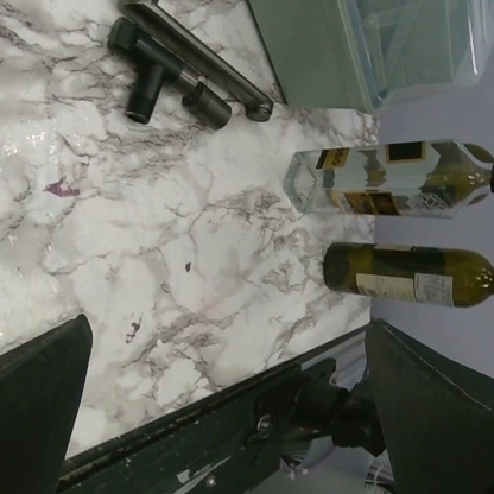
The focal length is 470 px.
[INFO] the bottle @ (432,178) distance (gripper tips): 380 millimeters
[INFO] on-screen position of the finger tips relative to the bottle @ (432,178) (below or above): below
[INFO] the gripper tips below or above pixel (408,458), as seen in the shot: above
